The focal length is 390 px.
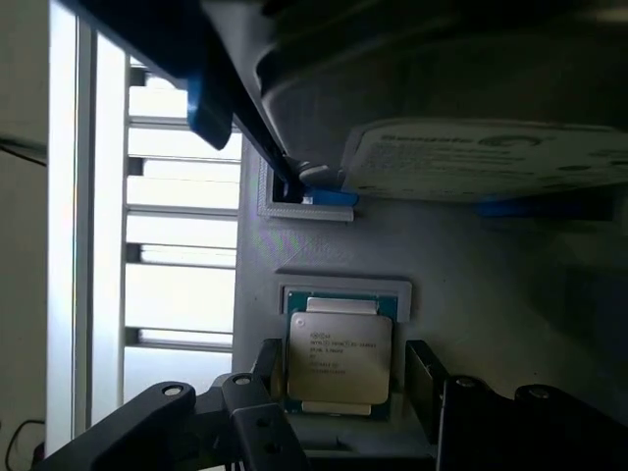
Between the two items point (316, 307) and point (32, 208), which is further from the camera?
point (32, 208)

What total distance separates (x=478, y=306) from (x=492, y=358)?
0.080 ft

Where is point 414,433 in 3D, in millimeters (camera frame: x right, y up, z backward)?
(45, -87, -172)

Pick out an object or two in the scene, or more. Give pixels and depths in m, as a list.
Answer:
- grey tray (324, 245): 0.167 m
- small flat silver-topped cpu (338, 355): 0.156 m

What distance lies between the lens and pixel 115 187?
17.5 centimetres

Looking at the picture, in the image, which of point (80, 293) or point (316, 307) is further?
point (80, 293)

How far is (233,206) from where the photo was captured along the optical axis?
0.571ft

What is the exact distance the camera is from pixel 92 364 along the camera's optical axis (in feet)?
0.59

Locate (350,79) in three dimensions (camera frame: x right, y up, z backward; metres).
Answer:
(0.004, 0.016, -0.040)

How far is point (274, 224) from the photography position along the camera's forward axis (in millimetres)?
166

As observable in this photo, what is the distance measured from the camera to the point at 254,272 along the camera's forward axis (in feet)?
0.55

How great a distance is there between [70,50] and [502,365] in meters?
0.24

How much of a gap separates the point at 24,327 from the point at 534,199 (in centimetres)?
126.7

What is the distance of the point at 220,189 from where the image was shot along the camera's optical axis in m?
0.17

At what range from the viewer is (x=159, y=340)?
18.2 centimetres

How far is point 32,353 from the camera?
103.5 centimetres

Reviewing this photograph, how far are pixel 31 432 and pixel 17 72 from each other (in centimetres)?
93.7
